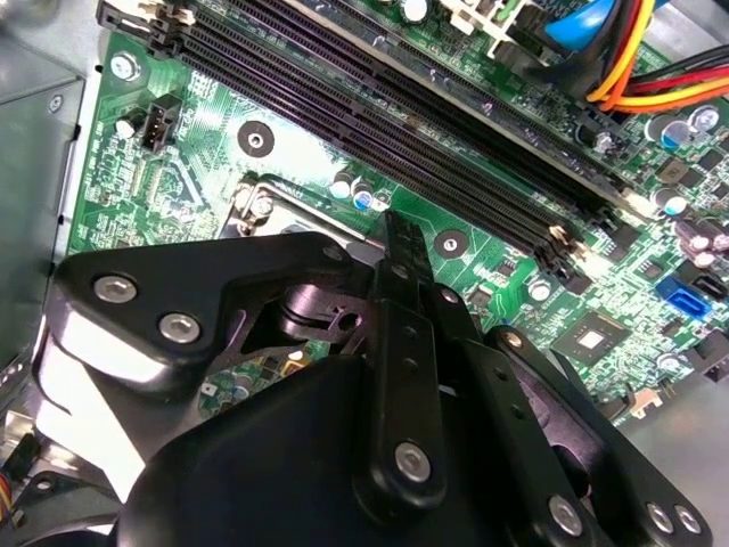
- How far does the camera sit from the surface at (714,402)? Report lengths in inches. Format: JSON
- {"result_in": 7.5}
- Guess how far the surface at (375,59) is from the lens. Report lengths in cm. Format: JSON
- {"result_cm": 12.3}
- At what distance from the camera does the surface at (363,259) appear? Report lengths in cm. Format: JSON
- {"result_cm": 13.6}
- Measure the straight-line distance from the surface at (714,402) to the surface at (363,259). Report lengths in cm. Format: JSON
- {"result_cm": 17.1}
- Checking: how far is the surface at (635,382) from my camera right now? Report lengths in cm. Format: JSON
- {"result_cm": 19.1}
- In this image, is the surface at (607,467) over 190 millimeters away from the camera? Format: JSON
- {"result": false}
